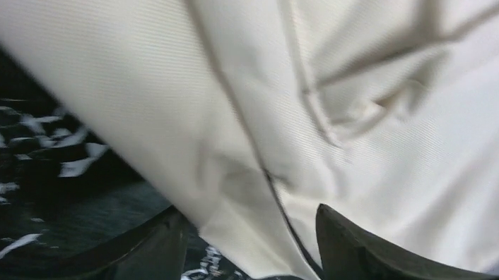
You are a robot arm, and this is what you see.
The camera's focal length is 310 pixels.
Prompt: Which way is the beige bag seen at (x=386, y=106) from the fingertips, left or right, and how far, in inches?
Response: right: 2.8

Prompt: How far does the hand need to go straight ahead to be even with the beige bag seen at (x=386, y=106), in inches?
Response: 2.0

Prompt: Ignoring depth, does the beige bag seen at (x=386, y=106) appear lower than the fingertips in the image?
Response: no

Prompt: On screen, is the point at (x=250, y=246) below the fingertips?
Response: yes

